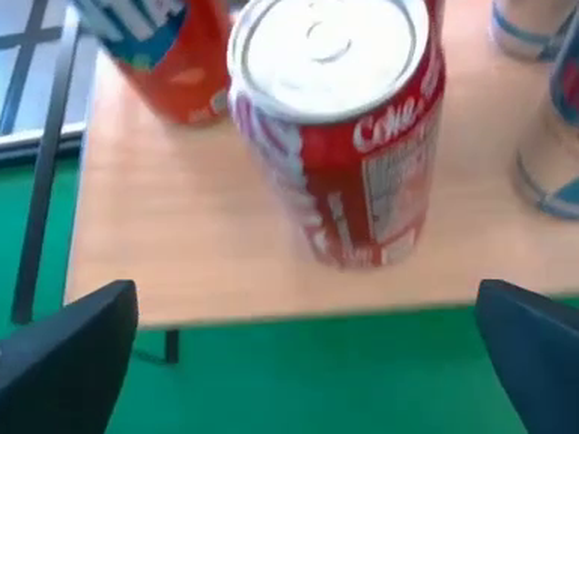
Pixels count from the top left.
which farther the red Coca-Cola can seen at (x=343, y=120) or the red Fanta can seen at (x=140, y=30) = The red Fanta can
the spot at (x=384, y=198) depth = 17 centimeters
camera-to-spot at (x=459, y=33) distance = 28 centimeters
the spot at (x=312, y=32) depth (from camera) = 14 centimeters
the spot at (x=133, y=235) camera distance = 27 centimeters
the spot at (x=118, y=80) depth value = 32 centimeters
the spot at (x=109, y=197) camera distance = 29 centimeters
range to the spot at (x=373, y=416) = 35 centimeters
